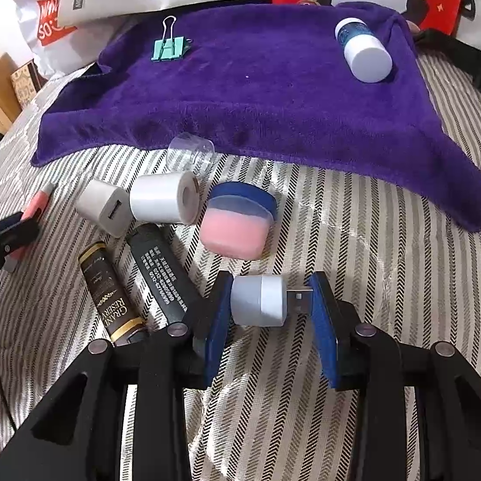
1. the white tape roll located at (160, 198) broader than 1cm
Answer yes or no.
yes
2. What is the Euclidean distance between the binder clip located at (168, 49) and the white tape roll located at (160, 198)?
22cm
